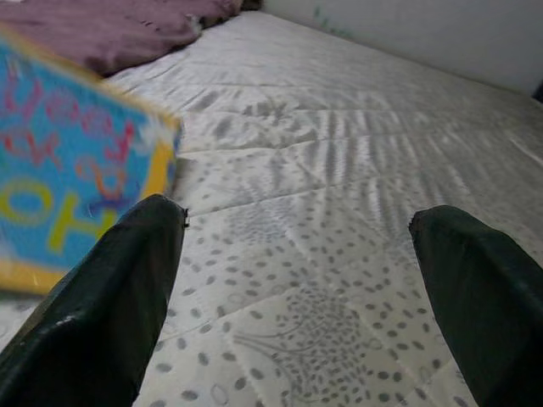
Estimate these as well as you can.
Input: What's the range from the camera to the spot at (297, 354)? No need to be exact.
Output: 223 mm
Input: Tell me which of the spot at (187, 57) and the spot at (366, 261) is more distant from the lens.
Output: the spot at (187, 57)
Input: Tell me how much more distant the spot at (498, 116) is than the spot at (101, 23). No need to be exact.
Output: 337 mm
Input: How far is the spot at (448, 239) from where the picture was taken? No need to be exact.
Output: 81 mm
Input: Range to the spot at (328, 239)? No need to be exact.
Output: 322 mm
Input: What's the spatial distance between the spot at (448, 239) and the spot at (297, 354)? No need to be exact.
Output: 170 mm
